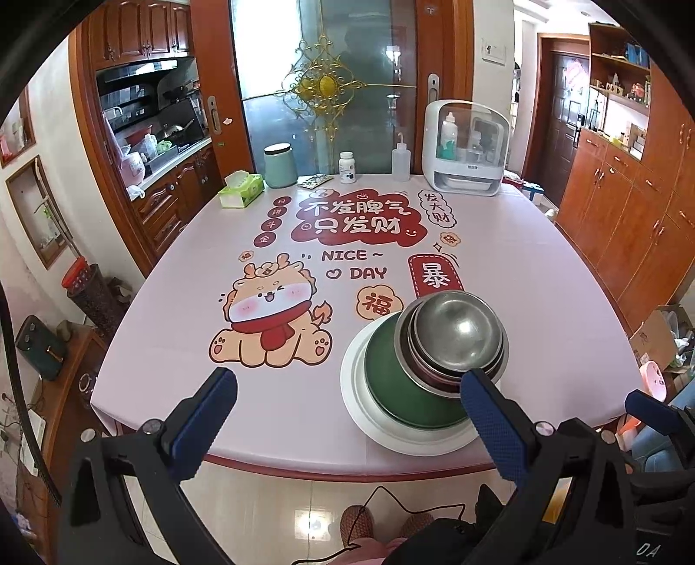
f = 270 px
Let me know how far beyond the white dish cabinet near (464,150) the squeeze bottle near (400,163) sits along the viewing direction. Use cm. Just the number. 11.1
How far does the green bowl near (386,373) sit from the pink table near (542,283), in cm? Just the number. 42.7
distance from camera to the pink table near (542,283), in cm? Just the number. 47.1
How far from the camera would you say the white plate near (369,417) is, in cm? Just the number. 30.7
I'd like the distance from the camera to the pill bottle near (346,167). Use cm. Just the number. 78.0
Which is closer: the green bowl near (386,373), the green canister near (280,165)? green bowl
